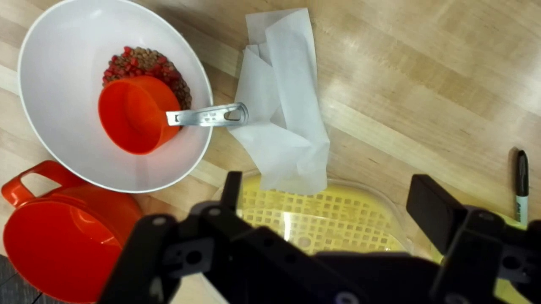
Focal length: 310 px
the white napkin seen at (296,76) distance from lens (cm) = 30
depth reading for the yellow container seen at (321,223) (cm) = 37
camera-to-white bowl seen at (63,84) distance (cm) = 30
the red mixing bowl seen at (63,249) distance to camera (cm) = 39
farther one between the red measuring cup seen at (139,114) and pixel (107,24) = red measuring cup seen at (139,114)
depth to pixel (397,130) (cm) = 33
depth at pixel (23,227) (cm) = 35
